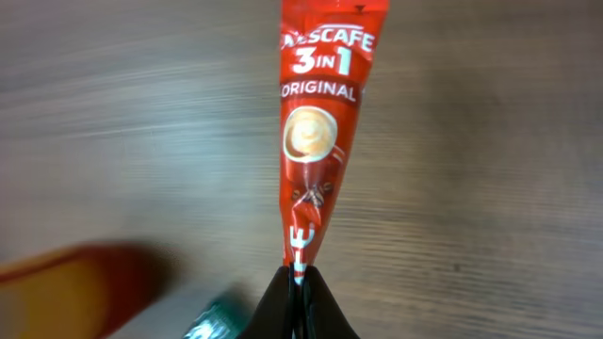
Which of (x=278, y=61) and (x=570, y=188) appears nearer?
(x=570, y=188)

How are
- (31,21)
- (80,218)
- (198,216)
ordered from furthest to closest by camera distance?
(31,21) > (80,218) > (198,216)

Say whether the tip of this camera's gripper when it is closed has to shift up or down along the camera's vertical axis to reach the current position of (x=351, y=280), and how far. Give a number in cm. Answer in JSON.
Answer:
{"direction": "down", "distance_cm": 2.6}

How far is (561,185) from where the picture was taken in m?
0.141

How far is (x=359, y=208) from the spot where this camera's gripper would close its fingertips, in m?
0.079

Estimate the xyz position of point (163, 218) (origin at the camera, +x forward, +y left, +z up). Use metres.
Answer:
(0.200, 0.088, -0.033)

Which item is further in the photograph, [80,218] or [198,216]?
[80,218]

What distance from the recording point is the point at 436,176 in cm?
15.5

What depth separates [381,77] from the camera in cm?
16.5

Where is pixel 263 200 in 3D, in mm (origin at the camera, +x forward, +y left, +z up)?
(181, 21, -19)

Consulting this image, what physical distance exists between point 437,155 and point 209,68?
14.5cm

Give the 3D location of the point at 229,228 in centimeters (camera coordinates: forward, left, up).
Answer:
(18.6, 4.2, -3.6)

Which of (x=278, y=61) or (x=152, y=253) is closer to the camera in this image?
(x=278, y=61)

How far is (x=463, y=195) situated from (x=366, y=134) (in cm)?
5.7

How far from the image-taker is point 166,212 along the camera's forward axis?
0.199m

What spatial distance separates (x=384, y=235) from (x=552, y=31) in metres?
0.127

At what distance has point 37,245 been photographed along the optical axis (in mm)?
231

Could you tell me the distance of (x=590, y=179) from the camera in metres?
0.138

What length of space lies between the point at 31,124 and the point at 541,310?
35.0cm

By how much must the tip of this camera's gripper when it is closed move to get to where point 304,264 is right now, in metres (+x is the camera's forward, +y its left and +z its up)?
(-0.008, -0.002, 0.008)

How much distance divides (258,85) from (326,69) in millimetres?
108

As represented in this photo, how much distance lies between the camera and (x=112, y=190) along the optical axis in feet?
0.697

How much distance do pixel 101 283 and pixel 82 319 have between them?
1.9 cm

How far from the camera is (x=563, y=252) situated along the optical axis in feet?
0.457

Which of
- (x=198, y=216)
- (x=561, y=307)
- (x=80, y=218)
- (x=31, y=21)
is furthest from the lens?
(x=31, y=21)

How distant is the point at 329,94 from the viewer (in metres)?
0.083

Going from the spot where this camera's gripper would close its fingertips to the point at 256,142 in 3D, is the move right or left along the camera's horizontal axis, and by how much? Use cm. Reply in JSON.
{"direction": "left", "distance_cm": 2.5}
